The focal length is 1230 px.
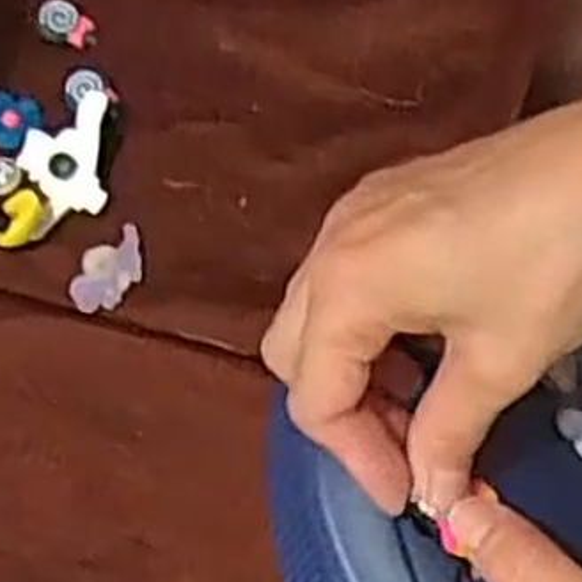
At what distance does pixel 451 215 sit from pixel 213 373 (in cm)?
18.7

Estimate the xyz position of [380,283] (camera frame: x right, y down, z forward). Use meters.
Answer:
(0.023, -0.002, 0.314)

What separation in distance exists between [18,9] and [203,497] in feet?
0.743

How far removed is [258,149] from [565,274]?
22.8 cm

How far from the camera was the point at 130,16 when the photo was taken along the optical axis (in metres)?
0.537

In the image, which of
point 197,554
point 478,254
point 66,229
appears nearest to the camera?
point 478,254

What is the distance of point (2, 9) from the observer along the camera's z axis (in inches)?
21.28

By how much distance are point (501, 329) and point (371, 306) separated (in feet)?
0.110

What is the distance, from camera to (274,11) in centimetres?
53.0

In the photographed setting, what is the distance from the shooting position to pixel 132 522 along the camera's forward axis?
0.460 meters

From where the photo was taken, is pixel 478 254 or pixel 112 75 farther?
pixel 112 75

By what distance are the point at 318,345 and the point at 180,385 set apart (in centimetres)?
16.0

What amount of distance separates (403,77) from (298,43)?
4.8cm

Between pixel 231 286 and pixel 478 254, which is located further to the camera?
pixel 231 286

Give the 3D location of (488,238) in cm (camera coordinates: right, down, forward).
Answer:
(4.9, -1.3, 30.6)

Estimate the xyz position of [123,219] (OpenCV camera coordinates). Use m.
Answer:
(-0.067, -0.028, 0.506)

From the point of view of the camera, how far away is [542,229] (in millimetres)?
302

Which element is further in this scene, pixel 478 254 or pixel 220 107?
pixel 220 107

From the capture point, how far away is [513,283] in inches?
12.04

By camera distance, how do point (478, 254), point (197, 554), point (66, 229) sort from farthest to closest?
point (66, 229)
point (197, 554)
point (478, 254)

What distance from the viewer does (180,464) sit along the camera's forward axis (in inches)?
18.35

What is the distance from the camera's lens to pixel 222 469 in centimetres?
46.3

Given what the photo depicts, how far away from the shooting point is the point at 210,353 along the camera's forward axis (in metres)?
0.477
